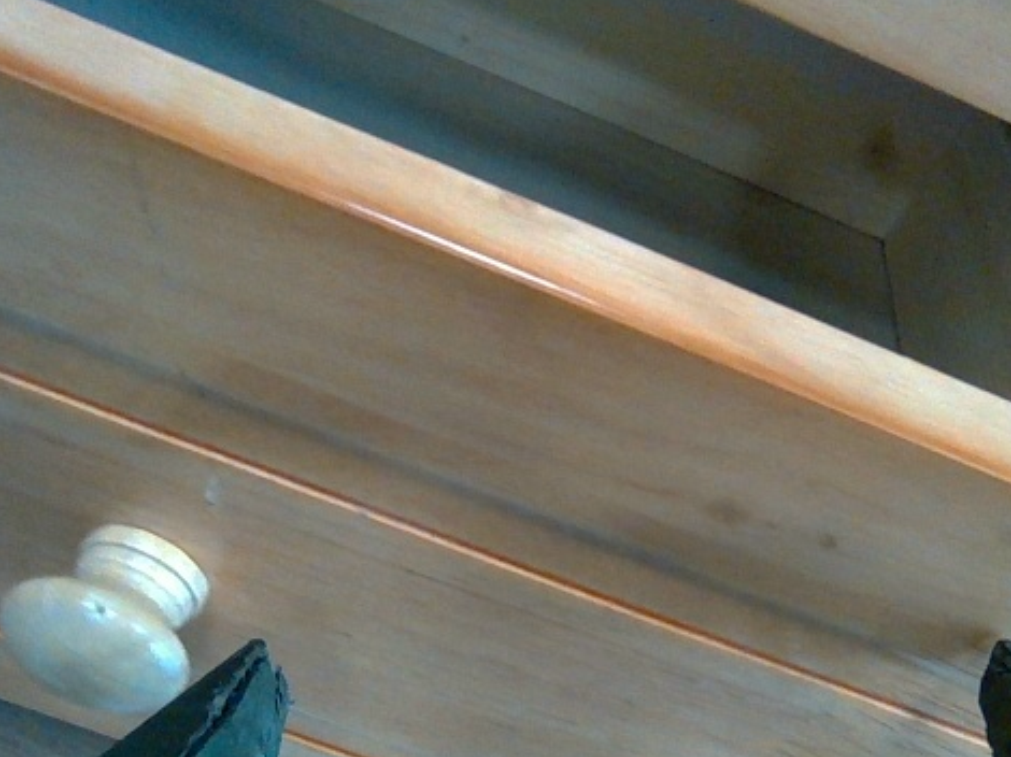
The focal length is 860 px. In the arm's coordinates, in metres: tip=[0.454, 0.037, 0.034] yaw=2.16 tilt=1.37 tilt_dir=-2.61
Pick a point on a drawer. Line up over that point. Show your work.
Drawer: pixel (607, 549)
Spot straight below the gripper: (610, 662)
Gap right in the picture ≈ -0.004 m
Gap up in the picture ≈ 0.007 m
Picture right, in the arm's axes = (cos(yaw), sin(yaw)) = (cos(2.16), sin(2.16)) = (-0.556, 0.831)
Picture up, in the arm's axes = (-sin(yaw), cos(yaw)) = (-0.831, -0.556)
Move = gap right * picture right + gap up * picture up = -0.004 * (-0.556, 0.831) + 0.007 * (-0.831, -0.556) = (-0.004, -0.007) m
Target = tip + move = (0.454, 0.037) + (-0.004, -0.007) = (0.450, 0.030) m
Distance to move = sqrt((-0.004)^2 + (-0.007)^2) = 0.008 m
Already lined up (within 0.02 m)? 0.008 < 0.02, so yes
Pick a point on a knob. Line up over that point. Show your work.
Knob: pixel (104, 618)
Spot straight below the gripper: (610, 662)
Gap right in the picture ≈ -0.060 m
Gap up in the picture ≈ 0.009 m
Picture right, in the arm's axes = (cos(yaw), sin(yaw)) = (cos(2.16), sin(2.16)) = (-0.556, 0.831)
Picture up, in the arm's axes = (-sin(yaw), cos(yaw)) = (-0.831, -0.556)
Move = gap right * picture right + gap up * picture up = -0.060 * (-0.556, 0.831) + 0.009 * (-0.831, -0.556) = (0.026, -0.055) m
Target = tip + move = (0.454, 0.037) + (0.026, -0.055) = (0.480, -0.018) m
Distance to move = sqrt(0.026^2 + (-0.055)^2) = 0.061 m
Already lined up (within 0.02 m)? 0.061 >= 0.02, so no
